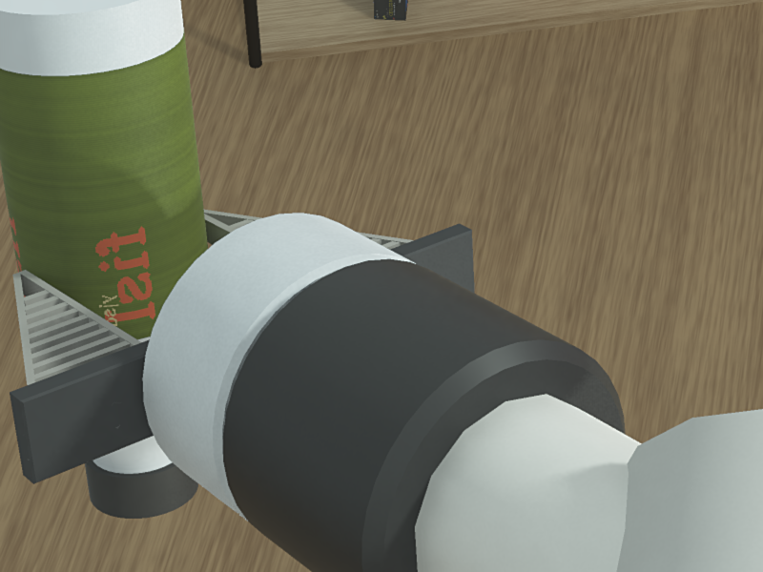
The surface at (435, 127) nearer to the lens than the bottle at (104, 184)? Yes or no?
No.
Tell me how far it is between the bottle at (104, 184) and the surface at (395, 23). Give it in inches.
69.3 inches.
Is it the case that the surface at (666, 177) is closer to the camera than the surface at (151, 187)? Yes or no?
No.
The surface at (395, 23) vs the surface at (55, 373): is the first one nearer the camera? Yes or no?
No.
Estimate the distance from the camera to the surface at (168, 519). Give it in inches.
71.1 inches.
Estimate the distance from the camera to the surface at (127, 206). Give it in inches.
18.8 inches.
Say how far the surface at (127, 206) is from the surface at (151, 187). Give it in inches.
0.3 inches.
